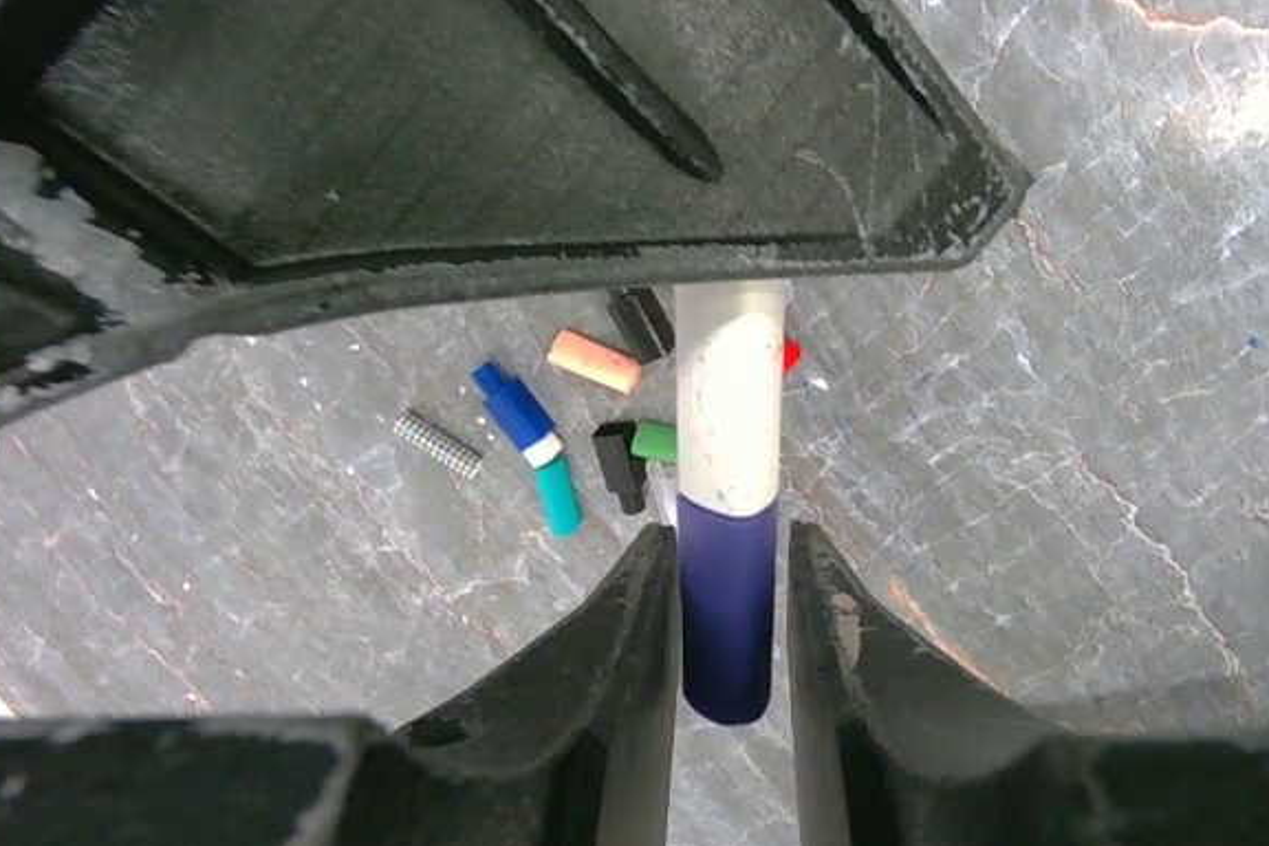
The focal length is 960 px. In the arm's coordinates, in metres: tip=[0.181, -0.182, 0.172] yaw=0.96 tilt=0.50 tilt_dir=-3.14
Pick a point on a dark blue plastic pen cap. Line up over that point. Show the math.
Dark blue plastic pen cap: at (725, 651)
Where the gripper would land: (898, 246)
Gap right in the image ≈ 0.009 m, ignoring height (the point only appears left of the landing spot because of the viewpoint)
Gap up in the image ≈ 0.005 m, ignoring height (the point only appears below the landing spot because of the viewpoint)
Image right, in the arm's axes = (cos(yaw), sin(yaw)) = (cos(0.96), sin(0.96)) = (0.574, 0.819)
Image up, in the arm's axes = (-sin(yaw), cos(yaw)) = (-0.819, 0.574)
Move = gap right × image right + gap up × image up = 0.009 × (0.574, 0.819) + 0.005 × (-0.819, 0.574) = (0.001, 0.010) m
Target = tip + move = (0.181, -0.182) + (0.001, 0.010) = (0.182, -0.172) m
Distance to move = √(0.001² + 0.010²) = 0.010 m
Already lined up (within 0.02 m)? 0.010 < 0.02, so yes
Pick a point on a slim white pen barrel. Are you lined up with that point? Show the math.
Slim white pen barrel: at (730, 408)
Where the gripper would land: (898, 246)
Gap right in the image ≈ 0.009 m, ignoring height (the point only appears left of the landing spot because of the viewpoint)
Gap up in the image ≈ 0.037 m, ignoring height (the point only appears below the landing spot because of the viewpoint)
Image right, in the arm's axes = (cos(yaw), sin(yaw)) = (cos(0.96), sin(0.96)) = (0.574, 0.819)
Image up, in the arm's axes = (-sin(yaw), cos(yaw)) = (-0.819, 0.574)
Move = gap right × image right + gap up × image up = 0.009 × (0.574, 0.819) + 0.037 × (-0.819, 0.574) = (-0.025, 0.029) m
Target = tip + move = (0.181, -0.182) + (-0.025, 0.029) = (0.156, -0.153) m
Distance to move = √((-0.025)² + 0.029²) = 0.038 m
Lined up (within 0.02 m)? 0.038 ≥ 0.02, so no
